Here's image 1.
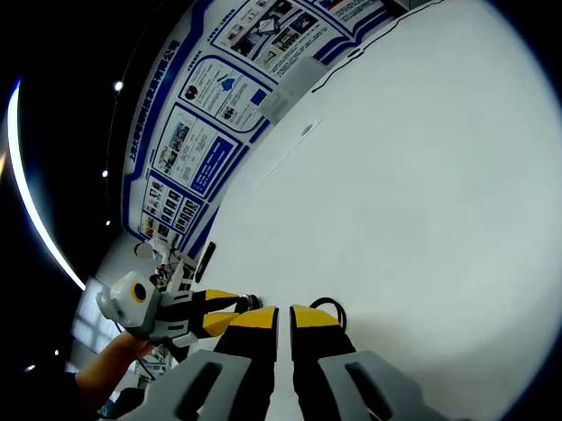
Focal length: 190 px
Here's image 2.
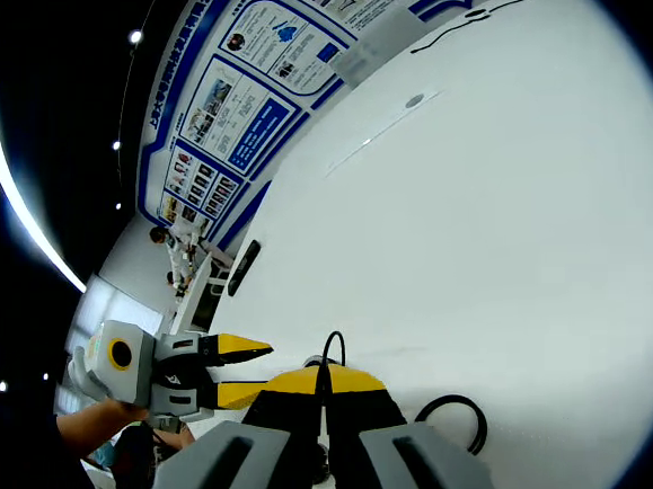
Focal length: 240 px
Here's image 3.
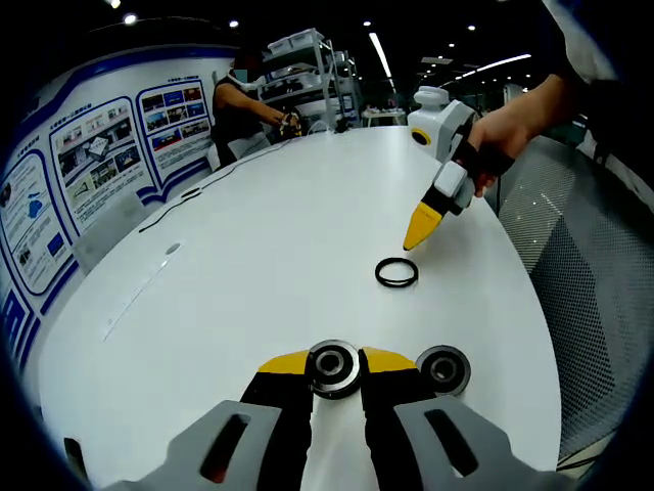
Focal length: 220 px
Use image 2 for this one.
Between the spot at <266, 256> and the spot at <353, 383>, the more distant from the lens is the spot at <266, 256>.
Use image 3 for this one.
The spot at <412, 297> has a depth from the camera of 192mm.
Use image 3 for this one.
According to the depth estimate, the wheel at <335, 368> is 132mm from the camera.
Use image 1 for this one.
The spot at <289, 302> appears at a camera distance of 182mm.
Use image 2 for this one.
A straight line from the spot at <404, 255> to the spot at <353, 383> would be 135mm long.
